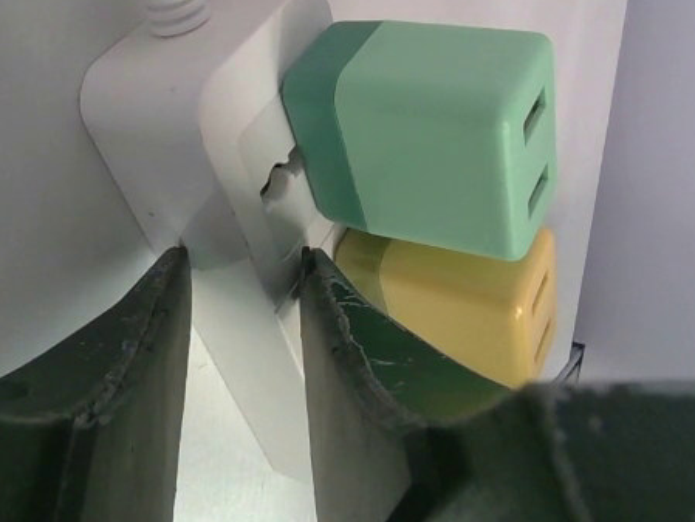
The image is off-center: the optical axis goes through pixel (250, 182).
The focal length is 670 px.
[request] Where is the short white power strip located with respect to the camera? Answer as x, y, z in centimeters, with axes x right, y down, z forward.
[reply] (-1.2, -1.3, 11.6)
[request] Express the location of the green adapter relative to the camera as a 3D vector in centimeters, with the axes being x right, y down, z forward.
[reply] (2.8, -1.4, 11.3)
